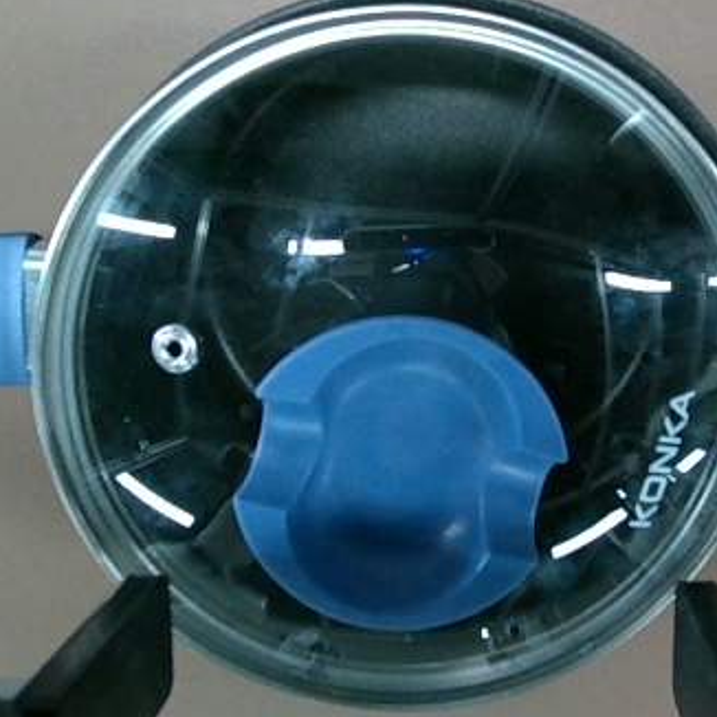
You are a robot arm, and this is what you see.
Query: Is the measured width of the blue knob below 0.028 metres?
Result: no
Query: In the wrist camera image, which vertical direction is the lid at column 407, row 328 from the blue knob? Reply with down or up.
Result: up
